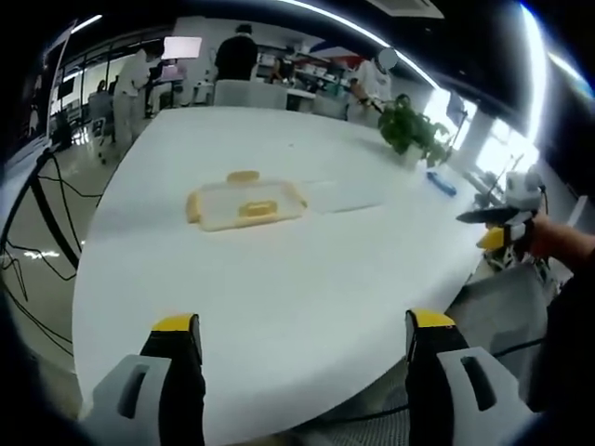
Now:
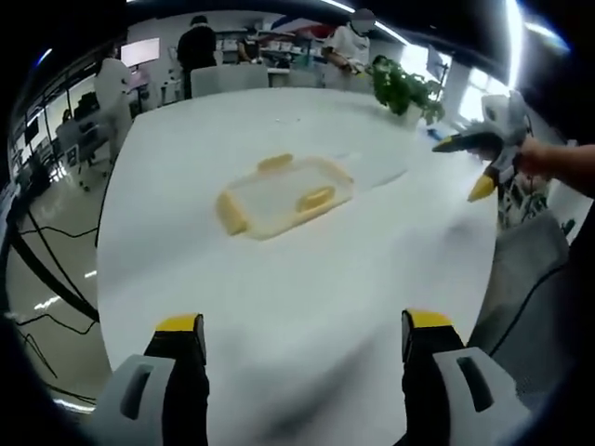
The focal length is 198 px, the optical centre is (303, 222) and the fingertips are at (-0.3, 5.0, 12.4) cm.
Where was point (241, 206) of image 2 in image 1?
[200, 204]
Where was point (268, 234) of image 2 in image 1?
[211, 228]
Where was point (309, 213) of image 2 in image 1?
[250, 219]
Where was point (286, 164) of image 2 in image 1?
[253, 180]
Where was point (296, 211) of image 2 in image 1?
[238, 215]
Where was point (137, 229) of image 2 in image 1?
[128, 202]
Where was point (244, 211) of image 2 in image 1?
[200, 207]
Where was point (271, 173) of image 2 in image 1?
[237, 184]
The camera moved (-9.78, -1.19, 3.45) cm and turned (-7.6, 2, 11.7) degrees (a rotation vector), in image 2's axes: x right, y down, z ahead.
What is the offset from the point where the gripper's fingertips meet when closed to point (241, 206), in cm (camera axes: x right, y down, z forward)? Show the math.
Match in image 1: (200, 204)
Lens distortion: too large to triangulate
Estimated depth: about 24.5 cm
Right of the camera: about -7.9 cm
Down from the camera: about -2.0 cm
From the fingertips = (right, down, depth) - fingertips = (-7.9, -2.0, 24.5) - (-0.3, 5.0, 12.4) = (-7.6, -7.0, 12.1) cm
Would closing now pinch that exact spot? no
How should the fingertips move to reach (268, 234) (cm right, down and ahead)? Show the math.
Match in image 1: (211, 228)
Lens distortion: too large to triangulate
Estimated depth: about 22.4 cm
Right of the camera = (x - centre x) * depth / focal length = (268 - 303) * 22.4 / 198 = -4.0 cm
Down from the camera = (y - centre y) * depth / focal length = (234 - 222) * 22.4 / 198 = 1.4 cm
From the fingertips = (right, down, depth) - fingertips = (-4.0, 1.4, 22.4) - (-0.3, 5.0, 12.4) = (-3.7, -3.6, 10.0) cm
Would closing now pinch that exact spot? no
